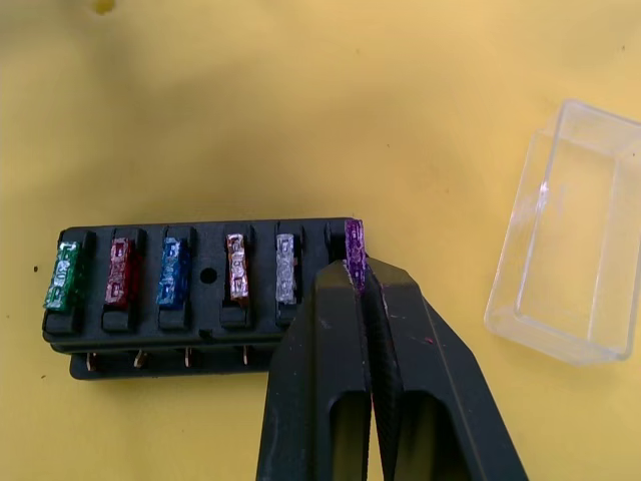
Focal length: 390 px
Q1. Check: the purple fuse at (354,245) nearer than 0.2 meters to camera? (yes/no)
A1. Yes

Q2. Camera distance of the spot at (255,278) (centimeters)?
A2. 11.4 centimeters

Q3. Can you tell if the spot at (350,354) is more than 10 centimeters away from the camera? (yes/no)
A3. No

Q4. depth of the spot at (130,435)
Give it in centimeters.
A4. 12.2 centimeters

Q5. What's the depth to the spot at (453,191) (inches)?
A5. 6.2 inches

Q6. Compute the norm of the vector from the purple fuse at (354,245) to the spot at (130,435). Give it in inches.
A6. 3.6 inches

